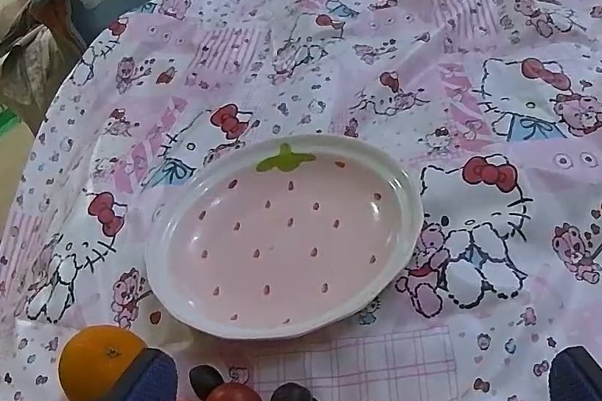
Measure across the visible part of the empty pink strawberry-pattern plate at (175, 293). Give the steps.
Physical size ≈ 19.7 cm
Edges: (149, 282), (419, 192)
Size in the image = √((419 − 149)² + (282 − 192)²) = 285 px
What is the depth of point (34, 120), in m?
0.786
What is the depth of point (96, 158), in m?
0.406
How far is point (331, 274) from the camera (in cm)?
30.6
